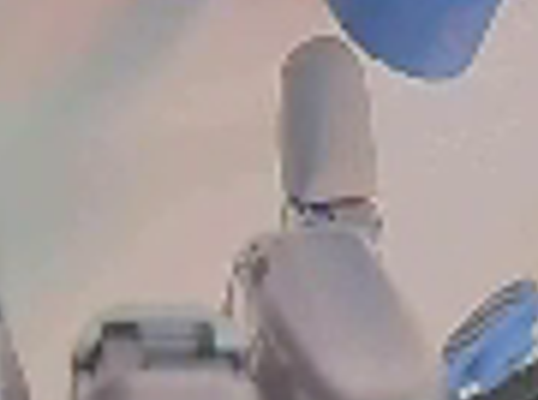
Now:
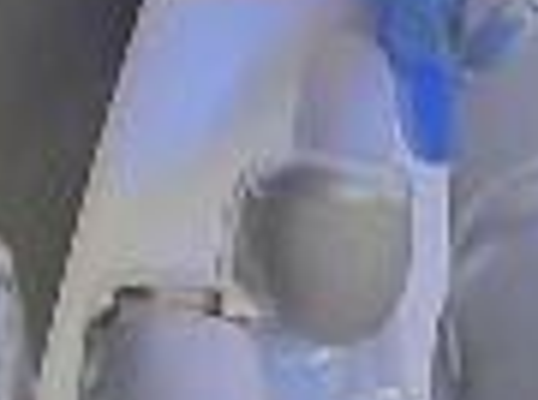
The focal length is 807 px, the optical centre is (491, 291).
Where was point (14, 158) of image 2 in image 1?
out of view
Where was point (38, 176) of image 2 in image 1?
out of view
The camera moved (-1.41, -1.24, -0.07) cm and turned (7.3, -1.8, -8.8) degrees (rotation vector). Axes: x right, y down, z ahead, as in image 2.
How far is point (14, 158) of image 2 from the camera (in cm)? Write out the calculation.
Same point in image 1: out of view, so can't triangulate
Depth ≈ 11.5 cm
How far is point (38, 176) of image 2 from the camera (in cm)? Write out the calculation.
Same point in image 1: out of view, so can't triangulate
Depth ≈ 12.0 cm
